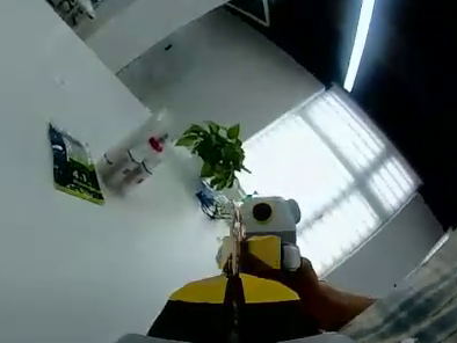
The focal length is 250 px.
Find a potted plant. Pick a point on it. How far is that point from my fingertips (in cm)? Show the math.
Where the fingertips would meet: at (227, 257), depth ≈ 12.4 cm
Potted plant: at (216, 143), depth ≈ 121.2 cm
Forward = object depth - fingertip depth = 121.2 - 12.4 = 108.8 cm
Right of the fingertips ≈ -7.5 cm
Down from the fingertips ≈ -15.0 cm
Total distance = √(forward² + right² + down²) = √(108.8² + (-7.5)² + (-15.0)²) = 110.1 cm
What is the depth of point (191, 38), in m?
3.451
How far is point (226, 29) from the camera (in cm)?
343.0
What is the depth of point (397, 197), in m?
2.364
